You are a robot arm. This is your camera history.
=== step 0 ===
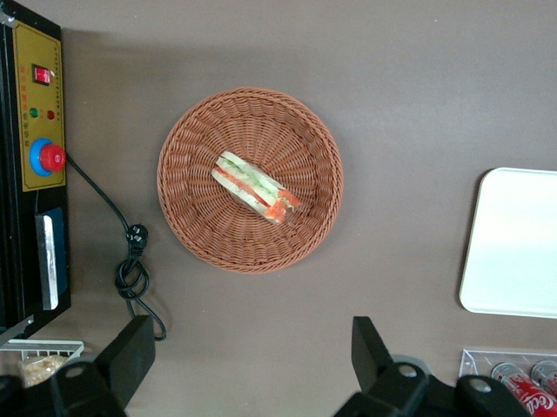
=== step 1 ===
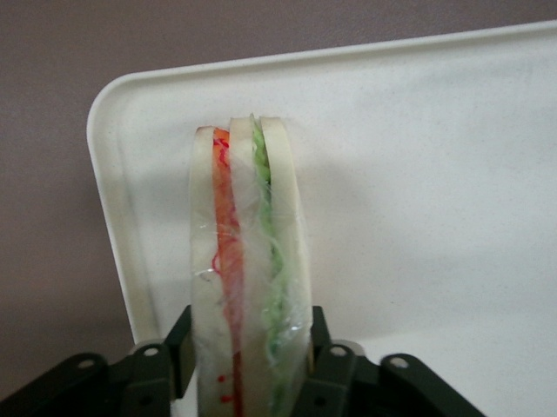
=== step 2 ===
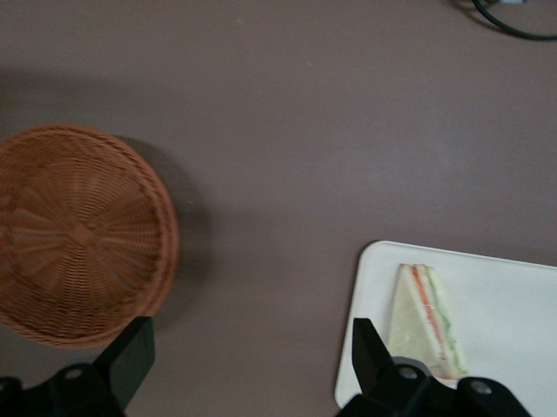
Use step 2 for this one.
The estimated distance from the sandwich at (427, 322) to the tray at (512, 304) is 12.4 centimeters.
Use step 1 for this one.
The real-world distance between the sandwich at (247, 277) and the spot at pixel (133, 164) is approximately 11.3 centimeters.
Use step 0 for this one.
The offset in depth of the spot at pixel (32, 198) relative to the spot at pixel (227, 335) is -15.4 centimeters.
